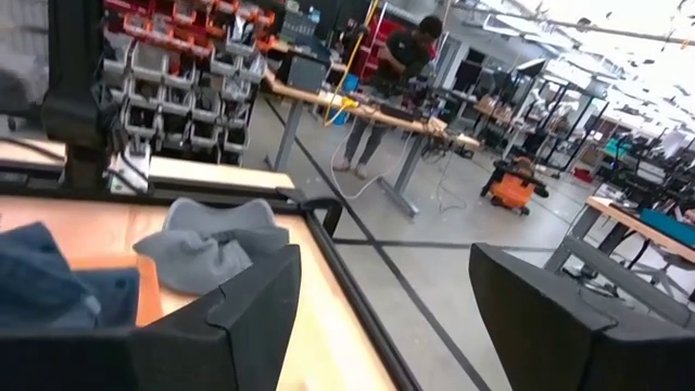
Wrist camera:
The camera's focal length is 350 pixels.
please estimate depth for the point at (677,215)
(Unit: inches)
89.5 inches
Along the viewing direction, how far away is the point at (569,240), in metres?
2.330 metres
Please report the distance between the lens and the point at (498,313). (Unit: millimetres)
87 millimetres
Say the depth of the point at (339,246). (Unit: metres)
2.262 metres
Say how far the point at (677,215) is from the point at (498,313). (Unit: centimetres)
304.8 centimetres
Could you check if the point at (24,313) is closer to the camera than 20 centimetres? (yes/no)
No
